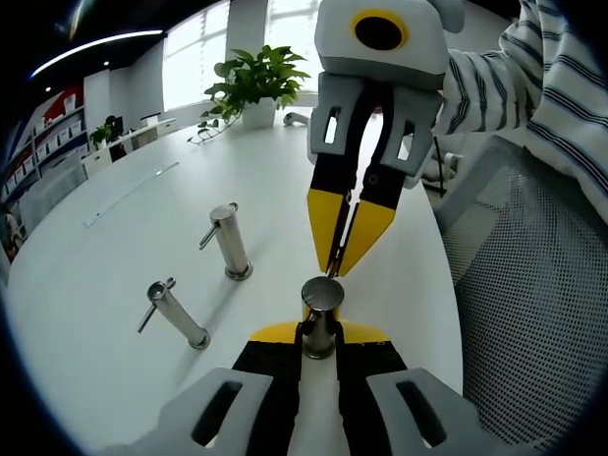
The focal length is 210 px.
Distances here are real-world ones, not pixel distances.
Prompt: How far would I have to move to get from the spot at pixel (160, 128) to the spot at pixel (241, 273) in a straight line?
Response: approximately 322.7 centimetres

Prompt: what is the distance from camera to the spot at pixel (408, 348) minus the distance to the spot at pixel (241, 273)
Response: approximately -5.4 centimetres

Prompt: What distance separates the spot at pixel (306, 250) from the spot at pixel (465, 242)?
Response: approximately 21.9 centimetres

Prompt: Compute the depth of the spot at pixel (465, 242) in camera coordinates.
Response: approximately 22.3 centimetres

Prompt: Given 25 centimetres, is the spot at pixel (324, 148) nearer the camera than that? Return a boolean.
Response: true

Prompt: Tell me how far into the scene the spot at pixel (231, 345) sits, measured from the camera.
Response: approximately 12.6 centimetres

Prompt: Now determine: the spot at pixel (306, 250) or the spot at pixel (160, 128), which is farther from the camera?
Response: the spot at pixel (160, 128)

